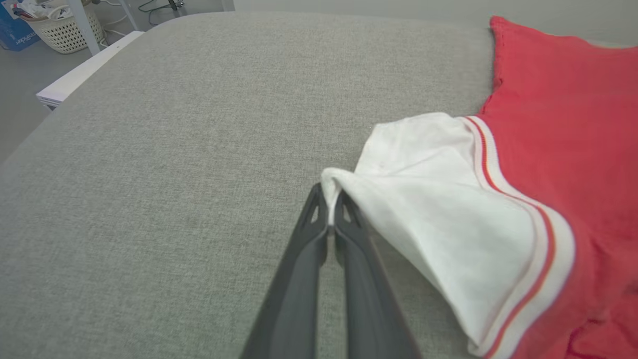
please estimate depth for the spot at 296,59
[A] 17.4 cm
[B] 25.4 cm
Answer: B
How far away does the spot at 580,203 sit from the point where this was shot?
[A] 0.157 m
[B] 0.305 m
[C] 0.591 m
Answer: A
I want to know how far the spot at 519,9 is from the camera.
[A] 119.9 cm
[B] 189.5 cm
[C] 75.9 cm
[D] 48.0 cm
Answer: D
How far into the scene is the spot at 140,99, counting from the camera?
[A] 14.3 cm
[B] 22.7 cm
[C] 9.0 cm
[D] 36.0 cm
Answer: B
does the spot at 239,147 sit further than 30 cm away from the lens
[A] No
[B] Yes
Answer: A
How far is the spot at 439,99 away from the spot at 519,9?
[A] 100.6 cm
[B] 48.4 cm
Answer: B
